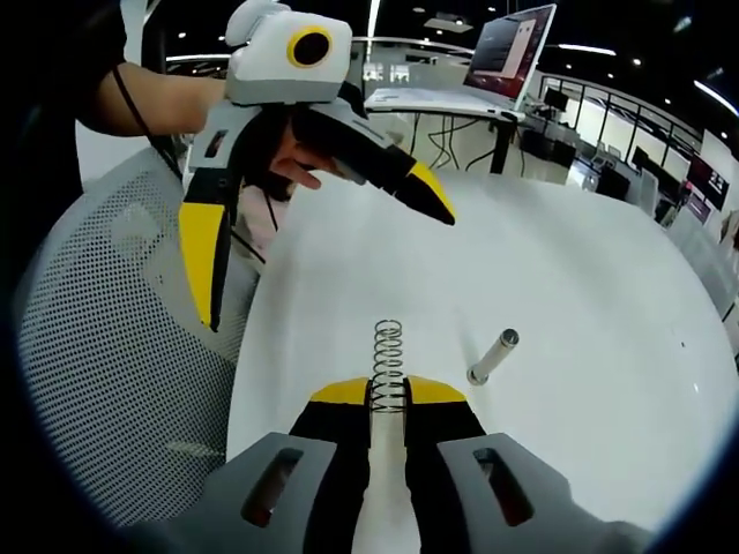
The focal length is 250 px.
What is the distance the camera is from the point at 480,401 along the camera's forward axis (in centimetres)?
14.9

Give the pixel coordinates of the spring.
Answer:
[389,346]

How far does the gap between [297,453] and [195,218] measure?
3.41 inches

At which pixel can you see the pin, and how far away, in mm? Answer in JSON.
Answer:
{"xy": [494, 356], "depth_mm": 136}

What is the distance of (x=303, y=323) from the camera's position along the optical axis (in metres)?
0.196

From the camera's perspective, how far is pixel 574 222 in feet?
1.170

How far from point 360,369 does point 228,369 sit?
0.116m

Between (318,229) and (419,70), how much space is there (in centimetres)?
570.6

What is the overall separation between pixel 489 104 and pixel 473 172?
6.54 inches

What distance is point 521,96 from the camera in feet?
0.885

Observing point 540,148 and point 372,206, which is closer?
point 372,206

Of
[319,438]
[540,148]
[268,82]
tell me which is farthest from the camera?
[540,148]

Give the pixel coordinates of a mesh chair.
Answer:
(116,369)

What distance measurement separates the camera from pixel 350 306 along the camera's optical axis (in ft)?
0.692

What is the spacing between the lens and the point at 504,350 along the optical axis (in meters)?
0.128

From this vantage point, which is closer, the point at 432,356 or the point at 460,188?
the point at 432,356

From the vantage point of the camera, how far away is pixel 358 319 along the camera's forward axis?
0.202m

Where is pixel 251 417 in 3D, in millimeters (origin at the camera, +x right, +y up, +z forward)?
(-92, -103, 134)

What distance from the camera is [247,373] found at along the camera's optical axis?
0.521 feet

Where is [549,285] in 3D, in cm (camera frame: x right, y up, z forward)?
(19.5, -1.5, 23.4)
